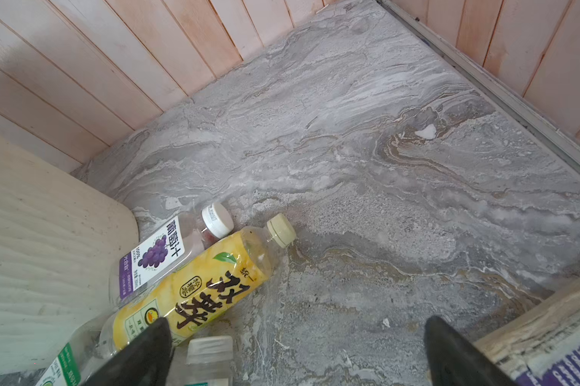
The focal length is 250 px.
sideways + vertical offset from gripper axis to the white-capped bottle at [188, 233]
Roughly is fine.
12 cm left, 9 cm down

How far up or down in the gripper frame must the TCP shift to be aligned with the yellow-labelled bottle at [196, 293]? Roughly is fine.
10 cm down

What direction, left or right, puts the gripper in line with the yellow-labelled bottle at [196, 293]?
left

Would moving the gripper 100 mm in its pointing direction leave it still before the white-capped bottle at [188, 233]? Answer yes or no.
yes

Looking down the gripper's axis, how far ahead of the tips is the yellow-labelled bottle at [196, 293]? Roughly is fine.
~11 cm

